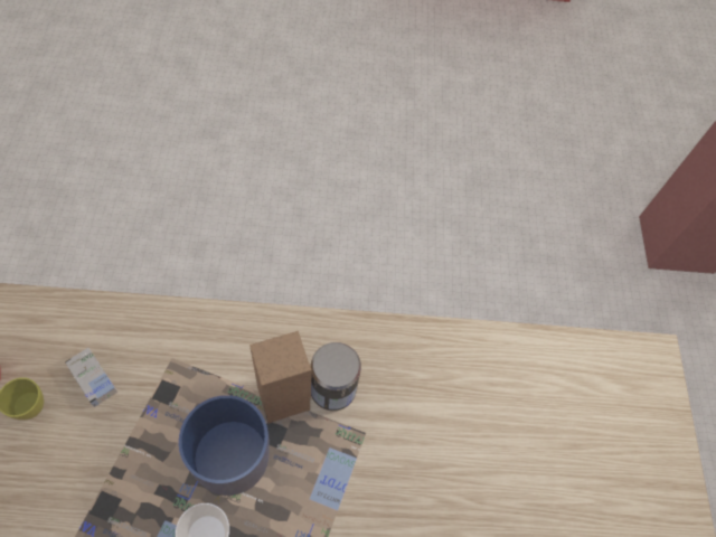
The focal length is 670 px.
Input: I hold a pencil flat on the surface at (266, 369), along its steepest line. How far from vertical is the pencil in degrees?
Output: approximately 90 degrees
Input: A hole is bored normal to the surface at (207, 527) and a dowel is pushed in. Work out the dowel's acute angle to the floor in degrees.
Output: approximately 90 degrees
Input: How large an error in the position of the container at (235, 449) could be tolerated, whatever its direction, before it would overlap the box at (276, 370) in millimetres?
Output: approximately 13 millimetres
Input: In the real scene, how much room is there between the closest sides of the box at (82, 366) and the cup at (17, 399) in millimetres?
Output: approximately 48 millimetres
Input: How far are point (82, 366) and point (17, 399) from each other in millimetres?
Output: approximately 107 millimetres
